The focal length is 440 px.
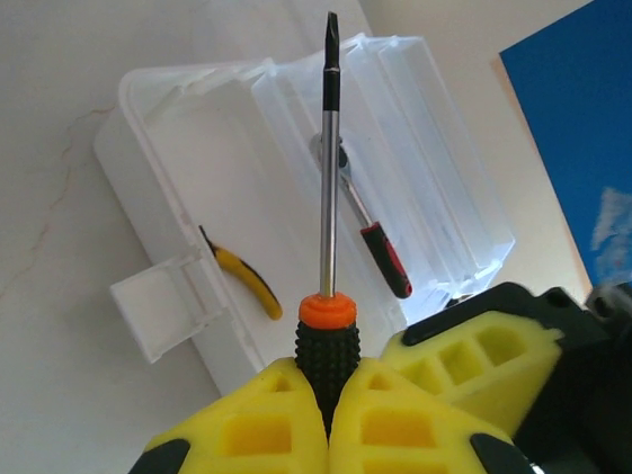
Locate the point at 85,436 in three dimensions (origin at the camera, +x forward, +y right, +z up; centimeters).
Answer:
(25.3, -13.0, -11.2)

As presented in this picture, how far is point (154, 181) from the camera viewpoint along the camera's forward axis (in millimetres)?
254

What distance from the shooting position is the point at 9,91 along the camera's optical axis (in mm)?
273

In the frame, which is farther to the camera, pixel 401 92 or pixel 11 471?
pixel 401 92

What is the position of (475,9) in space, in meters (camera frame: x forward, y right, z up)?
(0.633, 0.235, 0.334)

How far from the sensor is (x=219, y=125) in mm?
381

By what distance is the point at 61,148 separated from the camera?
0.939 ft

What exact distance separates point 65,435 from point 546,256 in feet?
2.100

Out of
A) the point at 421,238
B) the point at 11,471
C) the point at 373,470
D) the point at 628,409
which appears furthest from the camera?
the point at 421,238

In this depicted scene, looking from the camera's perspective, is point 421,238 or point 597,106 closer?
point 421,238

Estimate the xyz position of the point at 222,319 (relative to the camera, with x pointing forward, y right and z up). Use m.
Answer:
(0.266, -0.056, -0.049)

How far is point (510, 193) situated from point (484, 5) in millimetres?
278

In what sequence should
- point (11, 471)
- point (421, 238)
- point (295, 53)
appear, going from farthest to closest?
point (295, 53) → point (421, 238) → point (11, 471)

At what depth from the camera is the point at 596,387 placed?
0.123 metres

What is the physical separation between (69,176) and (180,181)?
0.077 m

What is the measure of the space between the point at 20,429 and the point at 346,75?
31.9 centimetres

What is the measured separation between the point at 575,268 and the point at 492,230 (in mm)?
297

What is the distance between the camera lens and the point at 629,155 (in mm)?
566

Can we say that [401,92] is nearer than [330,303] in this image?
No

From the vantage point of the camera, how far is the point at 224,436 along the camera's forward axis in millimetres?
66

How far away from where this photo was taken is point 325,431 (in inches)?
2.61

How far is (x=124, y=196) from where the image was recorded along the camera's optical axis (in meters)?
0.293

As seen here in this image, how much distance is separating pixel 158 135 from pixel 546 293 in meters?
0.296
